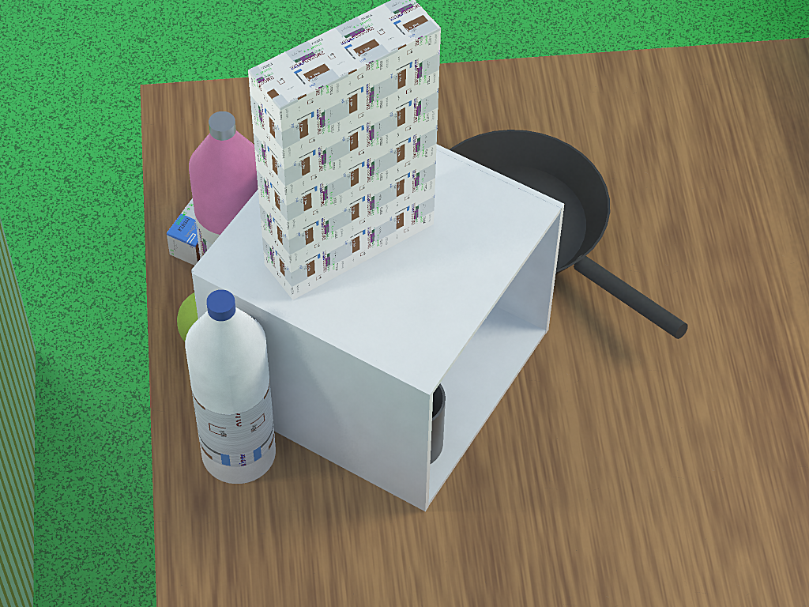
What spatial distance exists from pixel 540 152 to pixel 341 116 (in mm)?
658

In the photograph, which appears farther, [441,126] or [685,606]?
[441,126]

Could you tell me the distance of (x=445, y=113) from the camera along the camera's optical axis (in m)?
2.584

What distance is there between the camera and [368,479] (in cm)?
225.3

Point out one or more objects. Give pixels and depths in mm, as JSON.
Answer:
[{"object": "bottle", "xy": [231, 391], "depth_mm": 2088}]

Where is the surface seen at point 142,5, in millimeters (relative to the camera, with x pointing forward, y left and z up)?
(3559, 486, 552)

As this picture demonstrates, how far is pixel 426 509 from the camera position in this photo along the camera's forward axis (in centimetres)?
223.3

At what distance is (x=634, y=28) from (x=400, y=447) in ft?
5.246

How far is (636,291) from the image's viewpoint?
2345 millimetres

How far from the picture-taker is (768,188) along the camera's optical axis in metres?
2.515

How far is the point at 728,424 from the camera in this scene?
230.6cm

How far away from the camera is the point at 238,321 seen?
2046 millimetres

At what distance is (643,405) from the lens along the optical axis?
232.1cm

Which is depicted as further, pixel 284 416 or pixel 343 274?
pixel 284 416

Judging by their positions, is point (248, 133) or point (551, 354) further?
point (248, 133)

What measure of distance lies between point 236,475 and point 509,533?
1.064 ft

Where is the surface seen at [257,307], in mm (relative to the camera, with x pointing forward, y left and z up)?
(2089, 160, -4)

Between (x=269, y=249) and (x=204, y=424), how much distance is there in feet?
0.754
